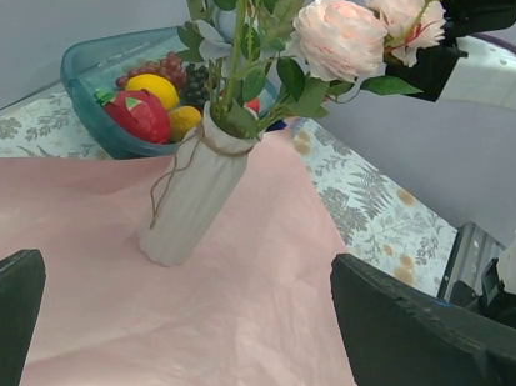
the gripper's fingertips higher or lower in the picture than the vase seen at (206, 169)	lower
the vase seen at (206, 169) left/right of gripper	right
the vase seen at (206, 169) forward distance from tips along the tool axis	28.7 centimeters
